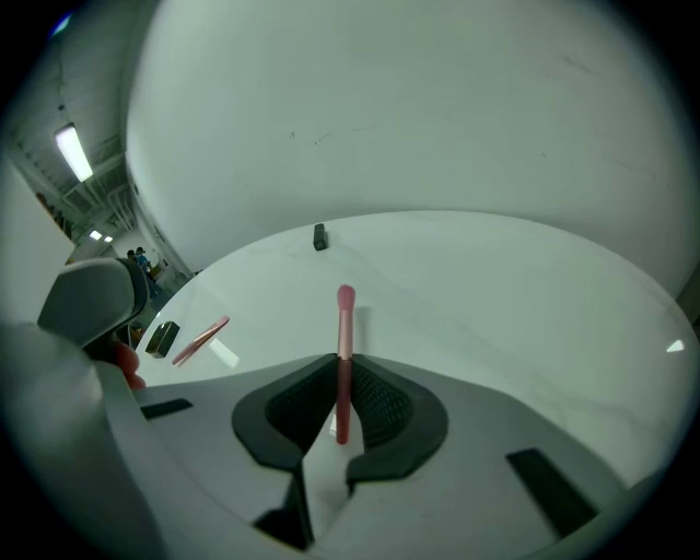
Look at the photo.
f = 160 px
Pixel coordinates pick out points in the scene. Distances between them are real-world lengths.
The Euclidean distance from the point at (292, 267) to the point at (421, 365) measures 8.9 in.
In this image, the depth of the point at (241, 341) is roughly 6.8 in.
The point at (406, 354) lies at roughly 4.9 in from the camera.
The distance from the camera to the point at (385, 385) is 2.9 in.
Looking through the camera, the point at (421, 365) is about 4.6 in away.
Of the point at (292, 267) and the point at (301, 229), the lower depth value goes to the point at (292, 267).
